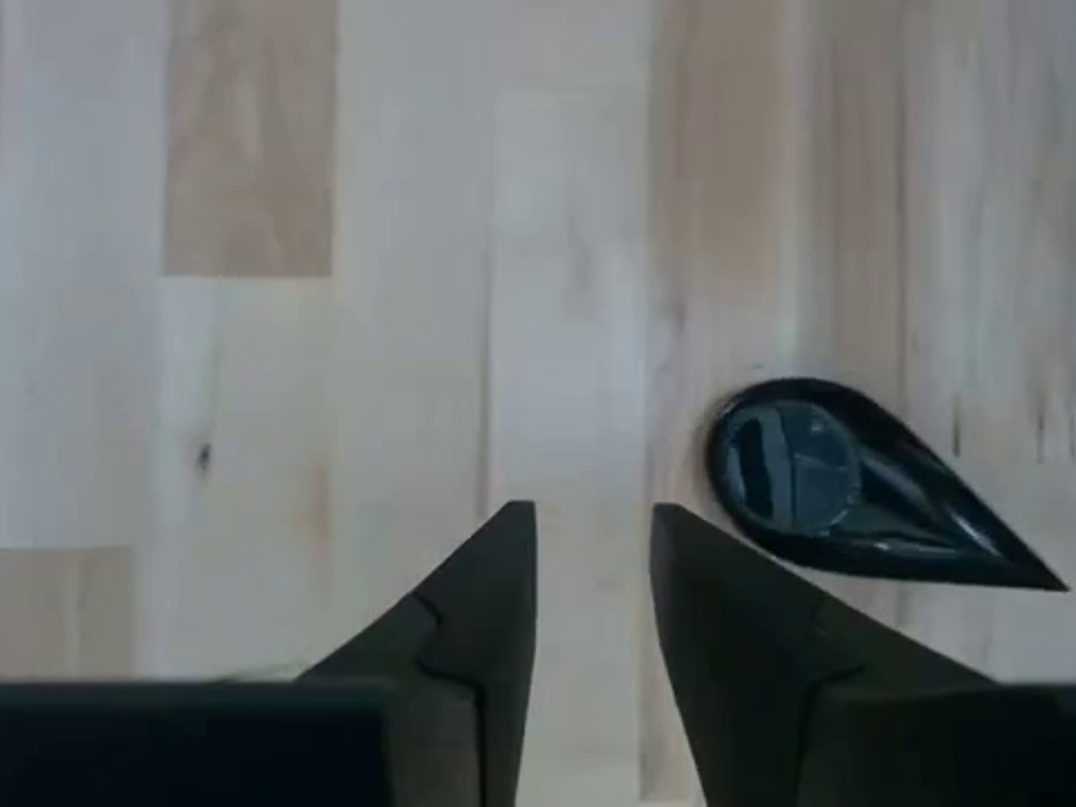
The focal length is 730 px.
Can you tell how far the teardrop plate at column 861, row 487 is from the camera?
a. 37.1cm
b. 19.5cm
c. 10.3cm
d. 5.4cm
b
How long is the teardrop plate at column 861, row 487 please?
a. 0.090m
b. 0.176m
a
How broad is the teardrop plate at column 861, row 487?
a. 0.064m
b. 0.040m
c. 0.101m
b
